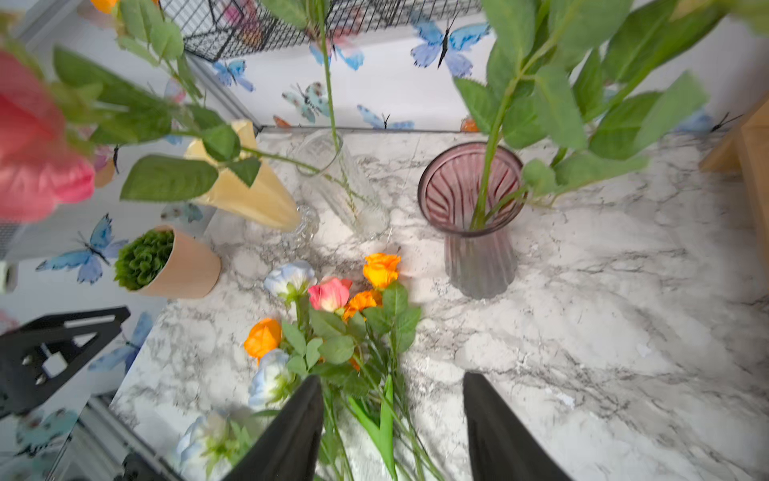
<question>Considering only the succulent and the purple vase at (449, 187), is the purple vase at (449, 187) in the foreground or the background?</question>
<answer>the foreground</answer>
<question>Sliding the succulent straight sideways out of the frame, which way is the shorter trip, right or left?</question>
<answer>left</answer>
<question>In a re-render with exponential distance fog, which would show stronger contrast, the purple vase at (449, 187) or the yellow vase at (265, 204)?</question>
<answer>the purple vase</answer>
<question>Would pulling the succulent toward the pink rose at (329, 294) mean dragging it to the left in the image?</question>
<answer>no</answer>
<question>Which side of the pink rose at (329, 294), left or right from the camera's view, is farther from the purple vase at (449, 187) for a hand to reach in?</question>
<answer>left</answer>
